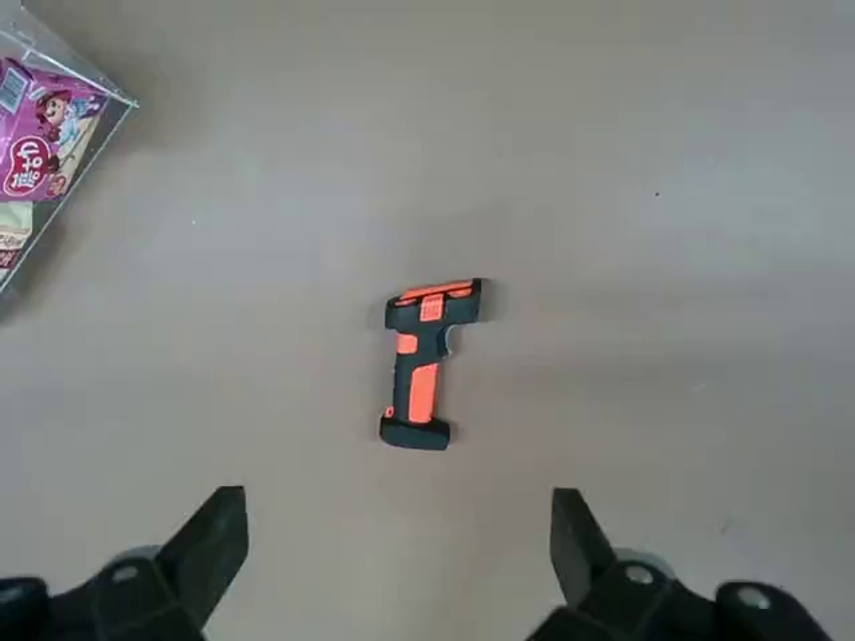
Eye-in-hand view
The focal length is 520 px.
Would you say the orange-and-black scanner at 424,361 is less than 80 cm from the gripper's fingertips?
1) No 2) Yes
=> 2)
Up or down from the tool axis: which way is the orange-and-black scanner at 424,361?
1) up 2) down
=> 2)
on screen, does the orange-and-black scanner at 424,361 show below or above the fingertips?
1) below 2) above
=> 2)
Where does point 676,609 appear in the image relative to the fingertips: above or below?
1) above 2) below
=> 2)
